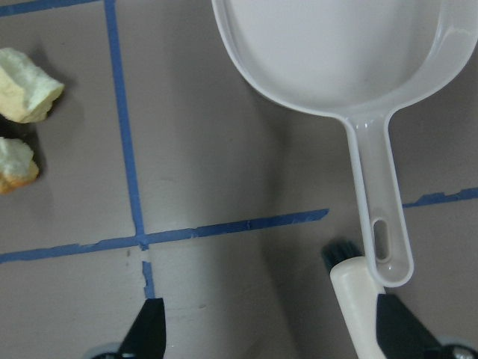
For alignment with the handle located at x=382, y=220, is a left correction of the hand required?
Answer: no
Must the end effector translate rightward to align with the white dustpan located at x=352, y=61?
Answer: yes
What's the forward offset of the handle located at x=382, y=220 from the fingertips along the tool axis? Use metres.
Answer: Close to 0.103 m.
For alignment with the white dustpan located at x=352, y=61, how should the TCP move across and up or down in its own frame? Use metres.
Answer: Go 0.091 m to the right and 0.150 m up.
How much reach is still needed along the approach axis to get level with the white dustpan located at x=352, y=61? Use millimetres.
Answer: Looks like 185 mm.
